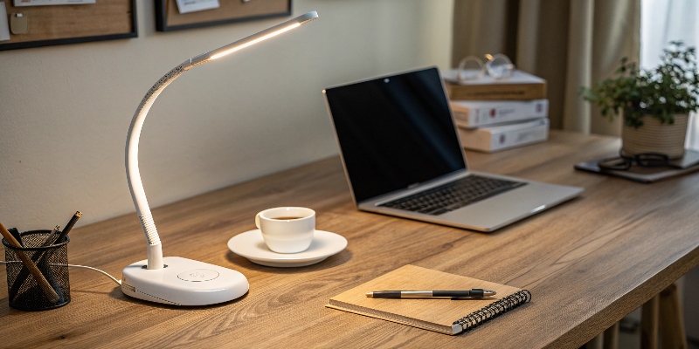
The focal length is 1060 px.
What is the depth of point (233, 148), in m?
1.64
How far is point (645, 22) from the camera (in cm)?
198.3
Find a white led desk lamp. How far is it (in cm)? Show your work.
Position in the image: (174, 268)
Edges: (163, 302), (213, 51)
Size in pixels = √((213 - 163)² + (302 - 51)²) = 256 px
Physical size ≈ 28.2 cm
Depth = focal length · physical size / size in pixels = 1060 · 28.2 / 256 = 116.8 cm
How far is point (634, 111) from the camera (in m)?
1.71
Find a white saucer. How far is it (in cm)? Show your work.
Position in the image: (286, 260)
Edges: (230, 249), (346, 246)
Size in pixels = √((346 - 230)² + (249 - 246)²) = 116 px
Physical size ≈ 14.1 cm
Depth = focal length · physical size / size in pixels = 1060 · 14.1 / 116 = 128.8 cm
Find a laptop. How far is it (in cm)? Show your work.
Position in the image: (423, 158)
Edges: (323, 93), (522, 217)
Size in pixels = √((522 - 323)² + (217 - 93)²) = 234 px
Physical size ≈ 34.7 cm
Depth = focal length · physical size / size in pixels = 1060 · 34.7 / 234 = 157.2 cm
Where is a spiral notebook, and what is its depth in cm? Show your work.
Position in the image: (430, 308)
Edges: (332, 297), (528, 301)
Size in pixels = √((528 - 332)² + (301 - 297)²) = 196 px
Physical size ≈ 20.9 cm
Depth = focal length · physical size / size in pixels = 1060 · 20.9 / 196 = 113.0 cm
